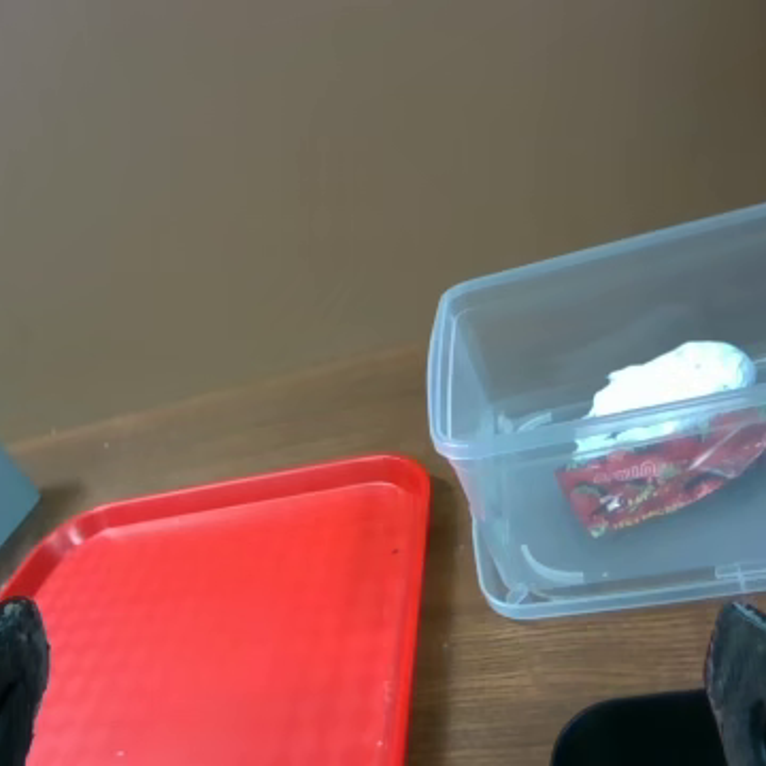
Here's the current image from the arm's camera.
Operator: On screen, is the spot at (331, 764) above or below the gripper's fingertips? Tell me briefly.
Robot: In the picture, the spot at (331, 764) is below the gripper's fingertips.
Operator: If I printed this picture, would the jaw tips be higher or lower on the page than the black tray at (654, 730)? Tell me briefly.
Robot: In the picture, the jaw tips appear higher than the black tray at (654, 730).
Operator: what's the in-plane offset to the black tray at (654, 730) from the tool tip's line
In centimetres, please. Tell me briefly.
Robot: Adjust 9 centimeters right and 13 centimeters down.
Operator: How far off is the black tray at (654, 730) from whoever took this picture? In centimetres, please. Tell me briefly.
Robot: 23 centimeters, roughly.
